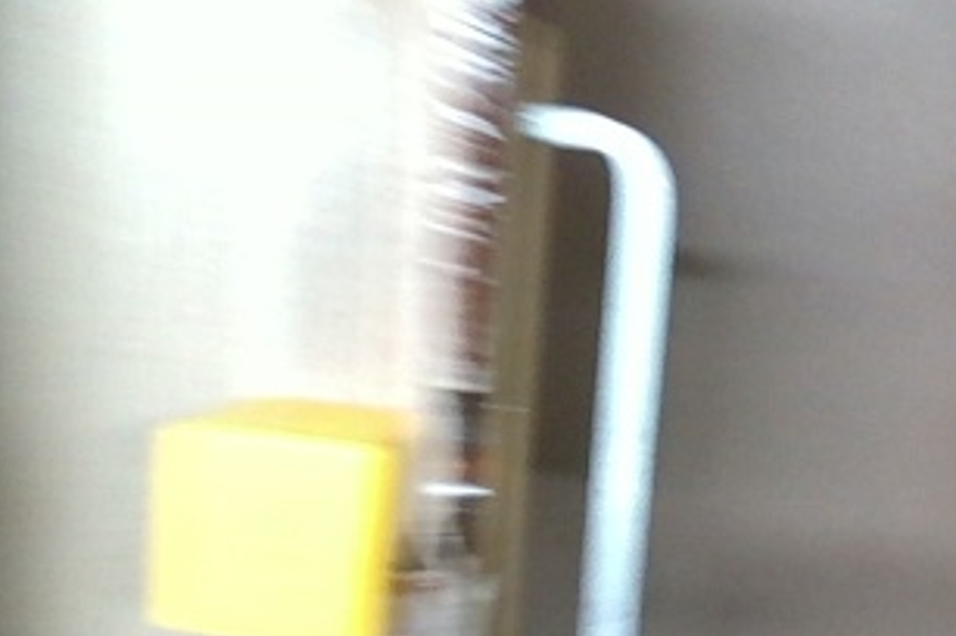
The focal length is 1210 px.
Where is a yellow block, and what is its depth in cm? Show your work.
Pixel: (275, 497)
Opposite edges: (150, 504), (397, 534)
Apparent size = √((397 − 150)² + (534 − 504)²) = 249 px
Physical size ≈ 5.8 cm
Distance from the camera = focal length × physical size / apparent size = 1210 × 5.8 / 249 = 28.2 cm
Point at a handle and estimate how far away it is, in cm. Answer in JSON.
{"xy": [643, 182], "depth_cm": 29.3}
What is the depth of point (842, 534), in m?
0.435
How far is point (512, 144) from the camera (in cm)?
25.8
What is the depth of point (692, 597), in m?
0.445
